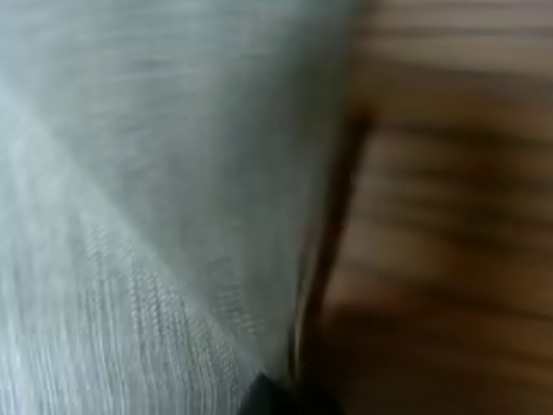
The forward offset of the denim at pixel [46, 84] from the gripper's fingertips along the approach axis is 0.040 m.
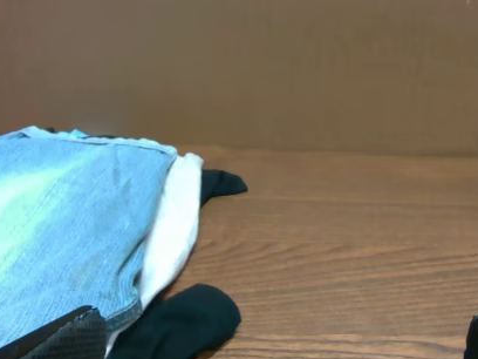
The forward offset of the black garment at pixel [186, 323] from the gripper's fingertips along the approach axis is 0.133 m.
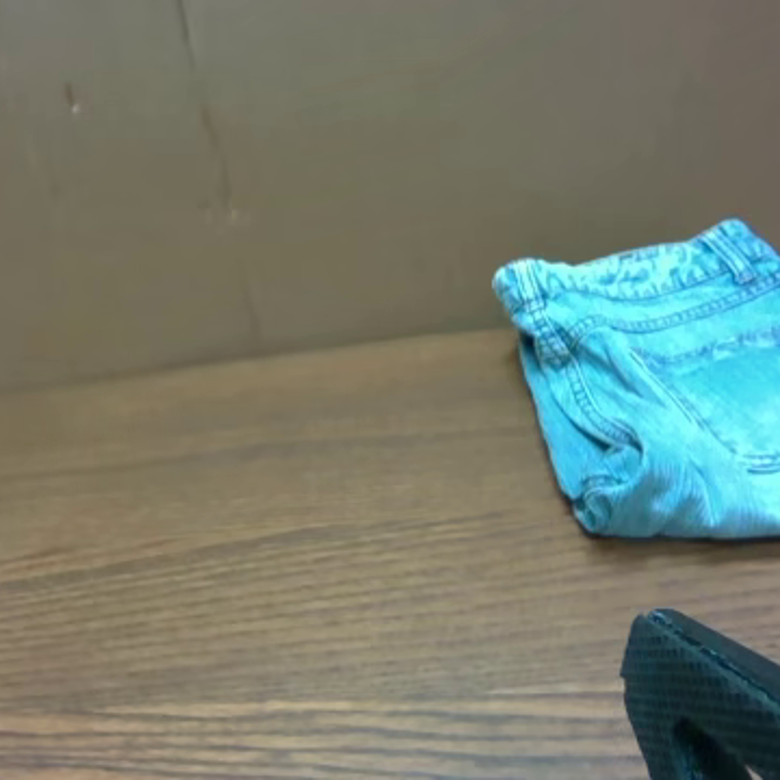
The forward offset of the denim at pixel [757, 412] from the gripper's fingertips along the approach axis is 0.274 m.
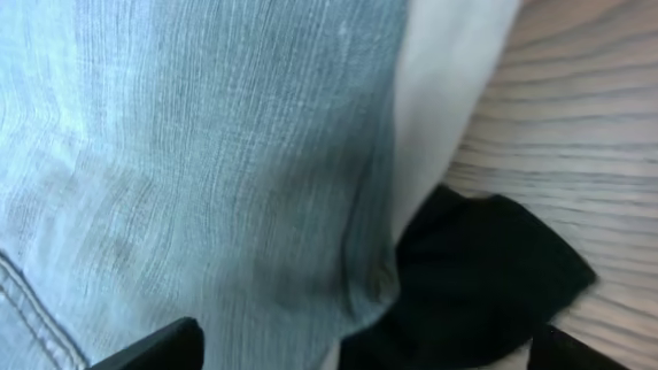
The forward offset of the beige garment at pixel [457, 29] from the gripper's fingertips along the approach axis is 0.080 m.
